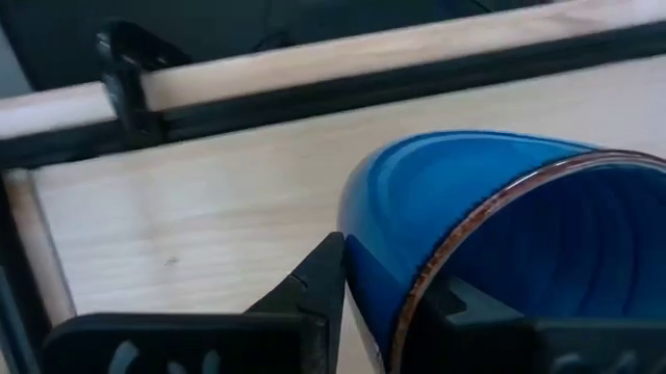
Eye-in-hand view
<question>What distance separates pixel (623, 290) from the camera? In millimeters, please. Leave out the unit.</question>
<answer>112</answer>
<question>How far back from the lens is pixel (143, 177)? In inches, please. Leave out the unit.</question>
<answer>7.2</answer>
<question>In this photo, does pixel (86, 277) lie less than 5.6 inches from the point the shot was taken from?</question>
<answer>no</answer>
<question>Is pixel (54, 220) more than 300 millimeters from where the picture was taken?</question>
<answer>no</answer>
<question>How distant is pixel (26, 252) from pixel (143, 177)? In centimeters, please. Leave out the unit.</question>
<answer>12.6</answer>
